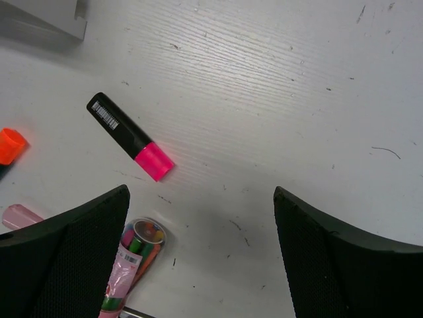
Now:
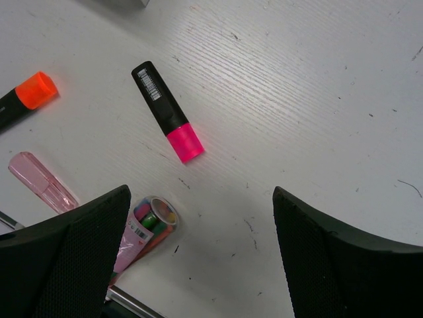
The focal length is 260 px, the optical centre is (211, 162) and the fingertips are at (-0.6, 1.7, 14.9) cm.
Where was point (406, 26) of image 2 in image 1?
out of view
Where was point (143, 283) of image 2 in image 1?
[152, 299]
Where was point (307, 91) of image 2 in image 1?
[259, 81]
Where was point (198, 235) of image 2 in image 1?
[190, 245]
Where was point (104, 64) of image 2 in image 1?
[61, 105]
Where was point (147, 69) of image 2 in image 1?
[99, 101]
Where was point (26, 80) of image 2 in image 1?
out of view
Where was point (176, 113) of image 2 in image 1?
[138, 135]
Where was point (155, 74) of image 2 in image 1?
[109, 103]
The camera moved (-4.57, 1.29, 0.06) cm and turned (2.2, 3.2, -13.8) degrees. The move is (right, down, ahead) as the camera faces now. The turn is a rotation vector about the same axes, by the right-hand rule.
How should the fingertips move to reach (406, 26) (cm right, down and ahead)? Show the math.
Same point in image 1: out of view, so can't triangulate
Depth ≈ 23.7 cm
Right of the camera ≈ 18.0 cm
Down from the camera ≈ -12.6 cm
Offset = (right, down, depth) - fingertips = (18.0, -12.6, 23.7) - (-0.6, 1.7, 14.9) = (18.6, -14.3, 8.8) cm
Between the fingers? no
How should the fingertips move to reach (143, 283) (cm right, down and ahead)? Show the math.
Same point in image 1: (152, 299)
Lens distortion: small
With the camera's turn undone = (152, 299) rotated by (-2.2, -3.2, 13.8) degrees = (102, 294)
Disparity in x = 102 - 143 = -41 px
Pixels from centre = 102 - 211 = -109 px
Depth = (focal length * move right - pixels from centre * move ahead) / disparity = (260 * (-4.57) - (-109) * 0.06) / (-41) = (-1188.2 - (-6.54)) / (-41) = -1181.66 / (-41) = 28.8 cm
Right of the camera = (x - centre x) * depth / focal length = (143 - 211) * 28.8 / 260 = -7.5 cm
Down from the camera = (y - centre y) * depth / focal length = (283 - 162) * 28.8 / 260 = 13.4 cm
Offset = (right, down, depth) - fingertips = (-7.5, 13.4, 28.8) - (-0.6, 1.7, 14.9) = (-6.9, 11.7, 13.9) cm
Between the fingers? no
